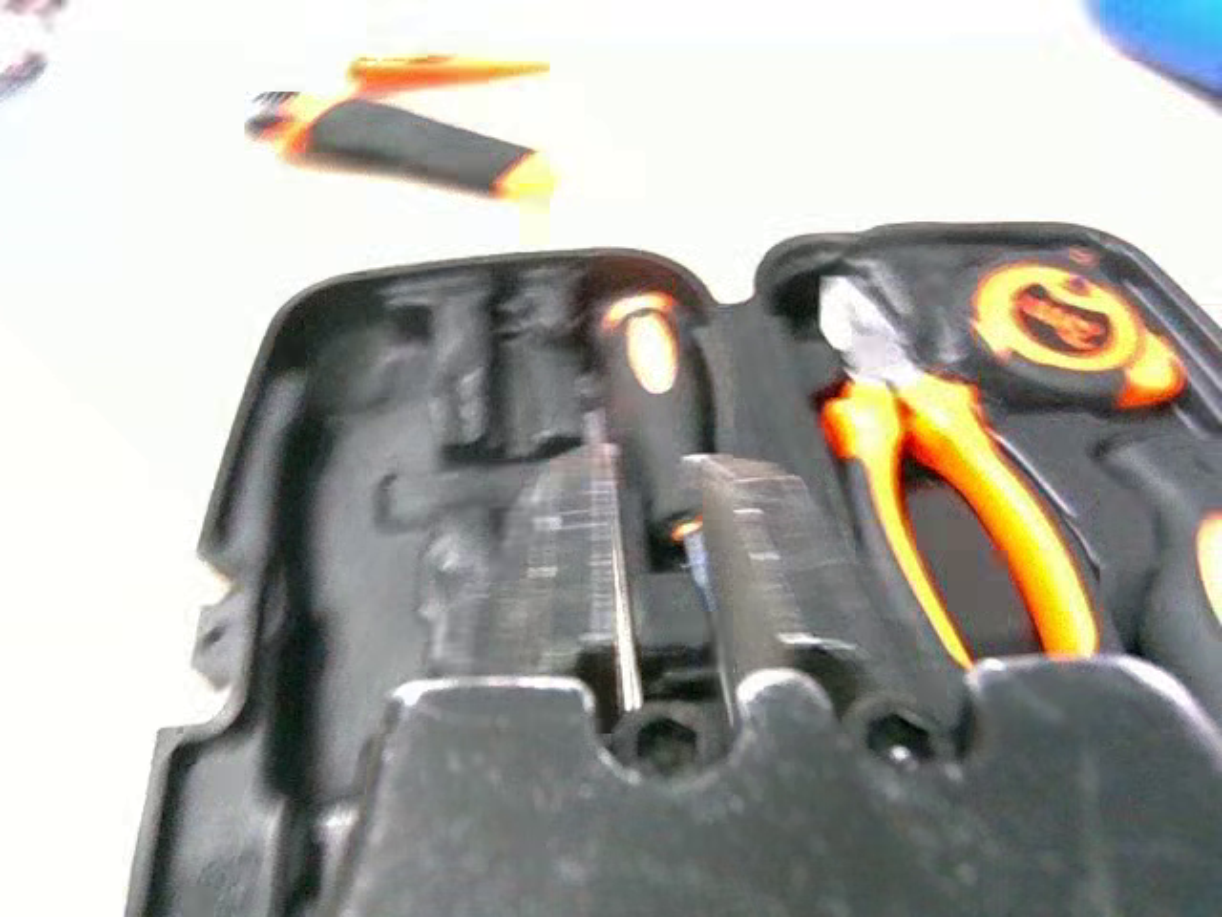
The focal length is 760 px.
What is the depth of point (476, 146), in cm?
30.0
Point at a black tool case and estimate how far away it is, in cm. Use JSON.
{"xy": [422, 749], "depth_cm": 5.3}
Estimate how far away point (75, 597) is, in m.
0.191
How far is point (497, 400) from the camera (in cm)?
21.4
